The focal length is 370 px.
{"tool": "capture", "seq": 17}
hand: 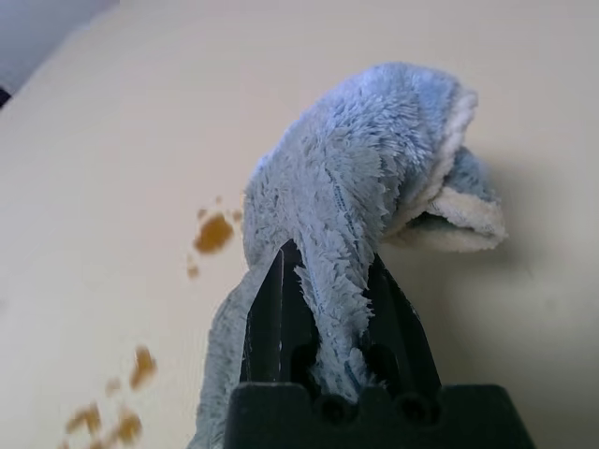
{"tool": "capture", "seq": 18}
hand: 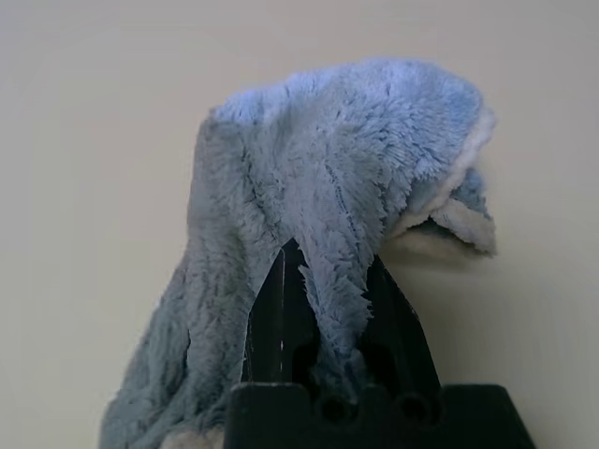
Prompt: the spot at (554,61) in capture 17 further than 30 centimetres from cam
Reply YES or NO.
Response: NO

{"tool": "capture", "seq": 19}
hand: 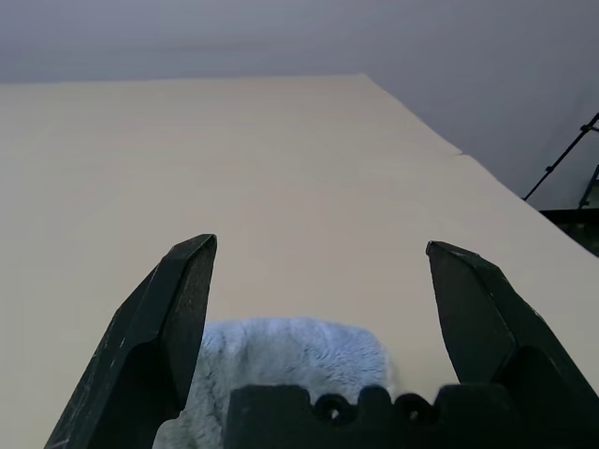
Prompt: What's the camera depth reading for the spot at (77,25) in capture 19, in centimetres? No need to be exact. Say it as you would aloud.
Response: seventy-eight centimetres

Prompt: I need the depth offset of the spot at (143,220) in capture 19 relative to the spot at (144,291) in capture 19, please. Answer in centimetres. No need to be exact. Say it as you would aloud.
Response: twenty-six centimetres

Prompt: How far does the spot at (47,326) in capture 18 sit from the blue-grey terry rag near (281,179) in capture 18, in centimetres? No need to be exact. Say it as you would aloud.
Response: twelve centimetres

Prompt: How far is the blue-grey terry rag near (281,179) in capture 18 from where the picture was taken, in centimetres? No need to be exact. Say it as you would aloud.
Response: twelve centimetres

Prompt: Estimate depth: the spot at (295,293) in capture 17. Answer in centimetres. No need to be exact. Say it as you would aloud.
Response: nine centimetres

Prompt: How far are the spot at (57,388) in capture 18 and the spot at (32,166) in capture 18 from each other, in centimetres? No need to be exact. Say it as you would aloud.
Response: eleven centimetres

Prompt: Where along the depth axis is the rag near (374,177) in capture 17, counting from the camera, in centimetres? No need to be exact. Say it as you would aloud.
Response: ten centimetres

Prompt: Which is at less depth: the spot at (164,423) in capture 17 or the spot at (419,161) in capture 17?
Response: the spot at (419,161) in capture 17

